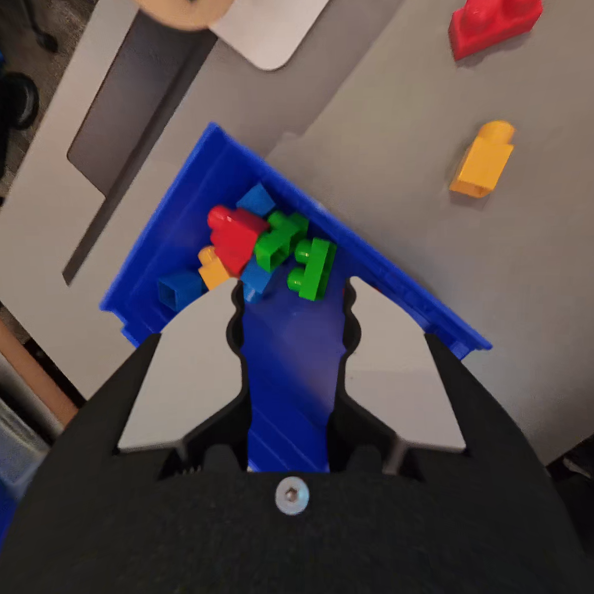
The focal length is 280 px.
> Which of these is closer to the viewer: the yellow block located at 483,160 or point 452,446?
Point 452,446.
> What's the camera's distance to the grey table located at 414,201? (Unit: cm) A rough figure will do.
29 centimeters.
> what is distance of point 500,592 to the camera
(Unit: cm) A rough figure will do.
4 centimeters.
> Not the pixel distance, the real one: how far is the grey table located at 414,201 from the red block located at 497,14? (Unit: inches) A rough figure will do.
6 inches.
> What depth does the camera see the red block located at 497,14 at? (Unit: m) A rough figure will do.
0.24 meters.
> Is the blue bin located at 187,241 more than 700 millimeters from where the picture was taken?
No.
